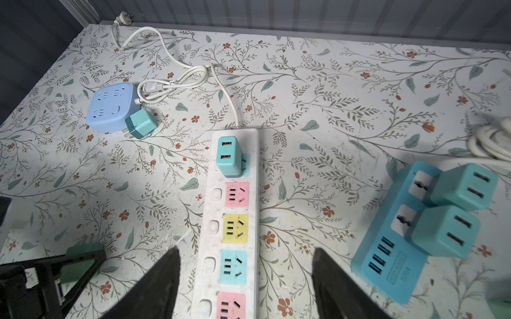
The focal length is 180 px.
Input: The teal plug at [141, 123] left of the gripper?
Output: Yes
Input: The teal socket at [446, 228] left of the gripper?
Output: No
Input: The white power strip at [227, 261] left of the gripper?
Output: Yes
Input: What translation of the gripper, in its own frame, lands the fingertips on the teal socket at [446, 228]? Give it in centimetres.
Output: Right 18.5 cm, down 4.2 cm, forward 5.4 cm
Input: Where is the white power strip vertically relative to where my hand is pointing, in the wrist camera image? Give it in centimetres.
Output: Down 12.5 cm
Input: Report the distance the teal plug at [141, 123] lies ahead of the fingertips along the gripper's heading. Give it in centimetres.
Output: Roughly 26.8 cm
